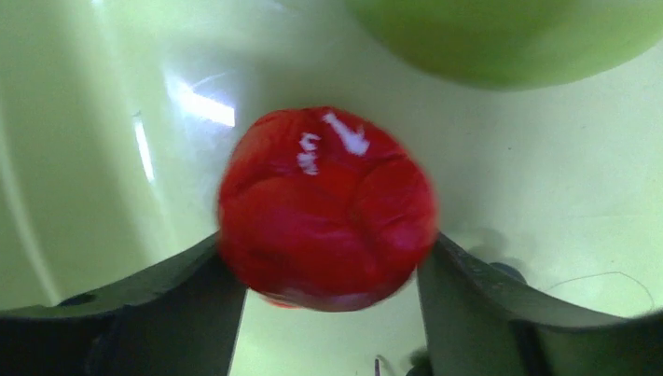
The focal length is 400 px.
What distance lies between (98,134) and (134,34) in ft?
0.109

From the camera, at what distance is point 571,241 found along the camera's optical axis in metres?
0.157

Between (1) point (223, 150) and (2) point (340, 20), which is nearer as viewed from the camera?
(2) point (340, 20)

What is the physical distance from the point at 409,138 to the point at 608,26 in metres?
0.068

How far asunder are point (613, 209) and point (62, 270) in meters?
0.193

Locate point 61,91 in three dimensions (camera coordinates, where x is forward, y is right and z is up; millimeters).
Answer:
(116, -76, 27)

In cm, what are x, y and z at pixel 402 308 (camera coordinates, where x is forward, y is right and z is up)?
(17.8, 3.2, -5.3)

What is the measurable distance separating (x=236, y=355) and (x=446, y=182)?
0.130 meters

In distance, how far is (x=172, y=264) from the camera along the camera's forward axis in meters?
0.099

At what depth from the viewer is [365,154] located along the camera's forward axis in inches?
4.52

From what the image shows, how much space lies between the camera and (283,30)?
0.392 ft

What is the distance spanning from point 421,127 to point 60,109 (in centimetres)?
10.9

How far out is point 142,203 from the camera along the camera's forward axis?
14.6 centimetres

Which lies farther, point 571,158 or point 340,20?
point 571,158

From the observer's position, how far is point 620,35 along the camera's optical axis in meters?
0.117

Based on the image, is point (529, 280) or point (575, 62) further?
point (529, 280)

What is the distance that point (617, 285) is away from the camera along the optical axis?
0.169 metres

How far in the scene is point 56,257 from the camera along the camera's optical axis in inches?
4.86

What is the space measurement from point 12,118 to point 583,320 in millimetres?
135

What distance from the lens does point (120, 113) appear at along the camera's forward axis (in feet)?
0.426

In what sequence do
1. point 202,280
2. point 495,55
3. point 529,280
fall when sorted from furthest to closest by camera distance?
point 529,280 → point 495,55 → point 202,280

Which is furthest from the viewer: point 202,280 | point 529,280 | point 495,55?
point 529,280

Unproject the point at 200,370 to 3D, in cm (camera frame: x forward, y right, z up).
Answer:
(10.0, -3.2, -4.5)
